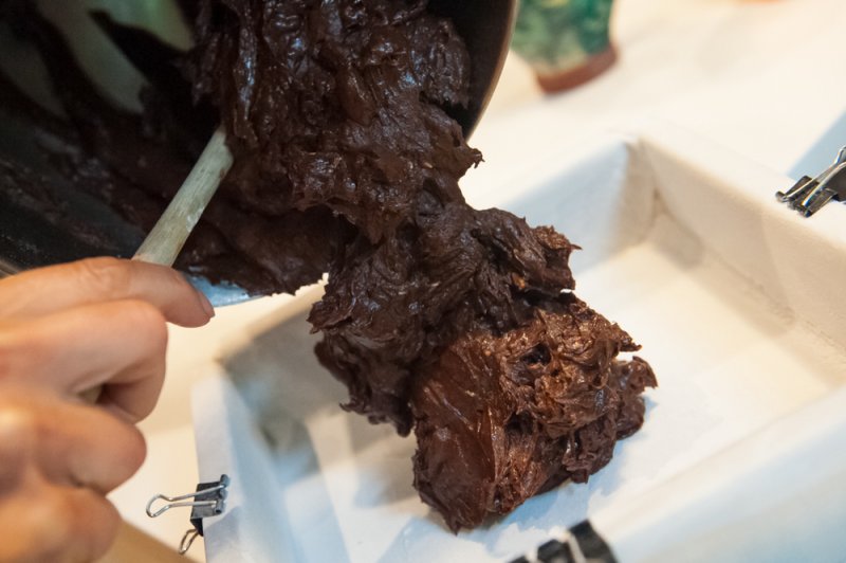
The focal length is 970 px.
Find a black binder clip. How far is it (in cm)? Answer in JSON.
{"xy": [199, 506], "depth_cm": 36.0}
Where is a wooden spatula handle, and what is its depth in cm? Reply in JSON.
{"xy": [187, 203], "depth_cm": 34.8}
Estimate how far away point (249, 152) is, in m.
0.36
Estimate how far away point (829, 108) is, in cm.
47.6
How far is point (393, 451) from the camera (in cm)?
42.7
